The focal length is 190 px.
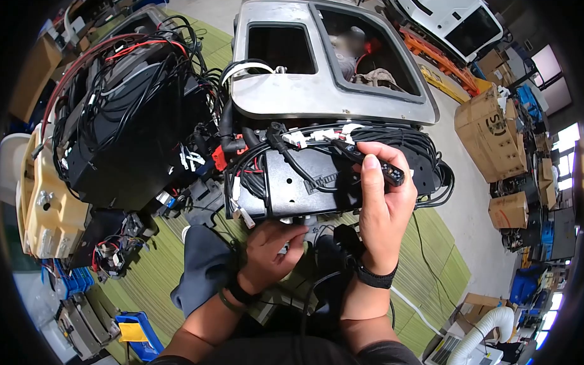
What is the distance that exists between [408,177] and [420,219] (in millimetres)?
1023

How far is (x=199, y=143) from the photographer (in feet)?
1.20

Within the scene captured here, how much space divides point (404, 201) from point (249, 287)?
0.24 m

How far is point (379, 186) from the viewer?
155mm

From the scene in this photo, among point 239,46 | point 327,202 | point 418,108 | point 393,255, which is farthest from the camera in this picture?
point 418,108

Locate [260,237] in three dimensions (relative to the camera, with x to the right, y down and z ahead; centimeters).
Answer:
(-4.0, 7.1, 23.9)

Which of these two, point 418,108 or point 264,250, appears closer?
point 264,250

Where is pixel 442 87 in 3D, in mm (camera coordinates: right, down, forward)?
(1398, -887, 1237)

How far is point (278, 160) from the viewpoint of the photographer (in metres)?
0.22

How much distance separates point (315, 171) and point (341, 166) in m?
0.04

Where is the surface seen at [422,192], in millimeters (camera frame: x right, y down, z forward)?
(210, 15, 260)

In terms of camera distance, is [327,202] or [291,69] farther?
[291,69]

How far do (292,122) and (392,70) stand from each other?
1.080 feet

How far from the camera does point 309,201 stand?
0.22 m

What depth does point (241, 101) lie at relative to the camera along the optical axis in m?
0.23

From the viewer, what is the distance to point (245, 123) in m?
0.26

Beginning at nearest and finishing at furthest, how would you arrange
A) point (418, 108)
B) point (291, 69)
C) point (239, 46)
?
point (239, 46)
point (418, 108)
point (291, 69)

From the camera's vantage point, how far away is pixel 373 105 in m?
0.27

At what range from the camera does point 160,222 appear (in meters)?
0.73

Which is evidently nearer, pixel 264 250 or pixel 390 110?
pixel 264 250

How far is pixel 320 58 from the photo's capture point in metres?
0.27

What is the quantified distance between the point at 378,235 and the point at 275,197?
0.12m

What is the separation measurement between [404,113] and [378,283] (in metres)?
0.27
